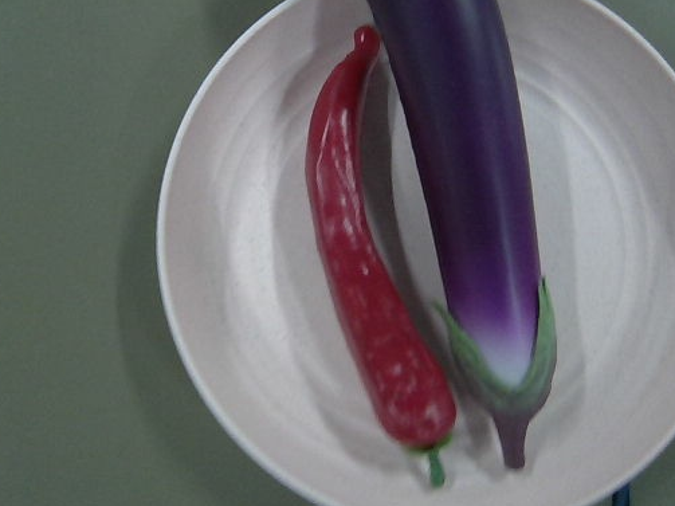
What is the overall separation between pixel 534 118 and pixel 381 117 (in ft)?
0.214

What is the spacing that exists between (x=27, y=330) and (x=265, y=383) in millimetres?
95

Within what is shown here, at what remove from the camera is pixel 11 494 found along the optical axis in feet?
0.782

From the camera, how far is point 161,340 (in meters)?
0.246

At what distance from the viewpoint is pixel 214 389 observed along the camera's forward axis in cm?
22.9

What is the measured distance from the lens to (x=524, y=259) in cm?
21.8

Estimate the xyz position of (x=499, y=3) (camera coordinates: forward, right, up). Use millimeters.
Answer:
(247, 65, 99)

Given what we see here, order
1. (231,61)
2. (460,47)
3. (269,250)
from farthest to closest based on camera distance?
(269,250)
(231,61)
(460,47)

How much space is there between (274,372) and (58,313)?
88 mm

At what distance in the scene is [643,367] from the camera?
0.255 metres

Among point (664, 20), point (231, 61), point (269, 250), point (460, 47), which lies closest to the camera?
point (460, 47)

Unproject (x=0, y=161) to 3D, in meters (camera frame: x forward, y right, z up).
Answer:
(0.243, -0.133, 0.036)

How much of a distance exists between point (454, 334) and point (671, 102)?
127mm

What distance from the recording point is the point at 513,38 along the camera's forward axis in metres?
0.256

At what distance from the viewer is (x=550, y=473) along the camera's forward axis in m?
0.246

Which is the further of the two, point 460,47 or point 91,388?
point 91,388

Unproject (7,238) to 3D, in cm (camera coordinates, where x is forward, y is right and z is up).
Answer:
(24.2, -12.9, 0.6)

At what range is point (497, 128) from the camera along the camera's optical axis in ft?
0.687

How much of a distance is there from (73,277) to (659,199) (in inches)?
9.42

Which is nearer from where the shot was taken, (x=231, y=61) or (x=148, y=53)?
(x=231, y=61)

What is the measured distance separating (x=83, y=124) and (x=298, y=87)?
8.8 cm

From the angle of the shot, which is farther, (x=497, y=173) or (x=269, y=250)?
(x=269, y=250)

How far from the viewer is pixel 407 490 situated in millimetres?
242
